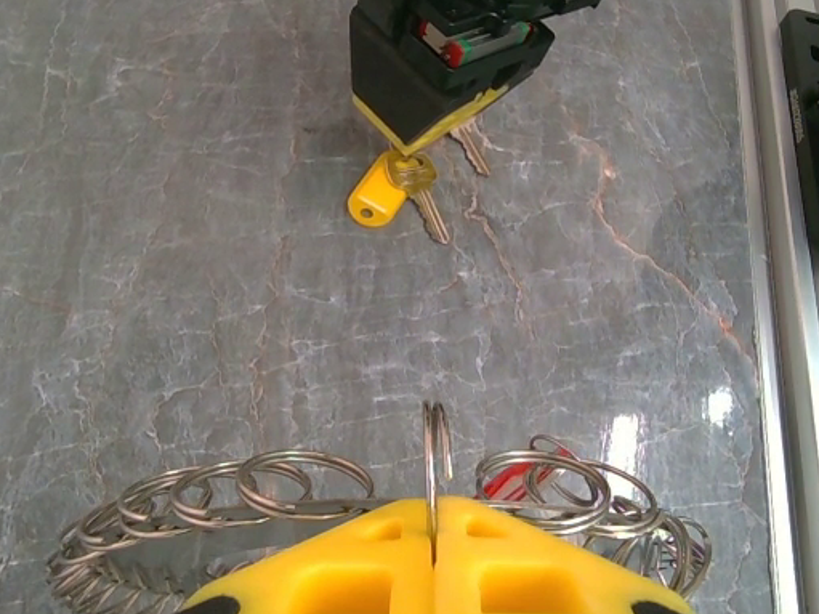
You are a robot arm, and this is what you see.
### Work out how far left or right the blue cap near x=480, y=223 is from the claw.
blue cap not found

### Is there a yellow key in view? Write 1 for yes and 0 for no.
1

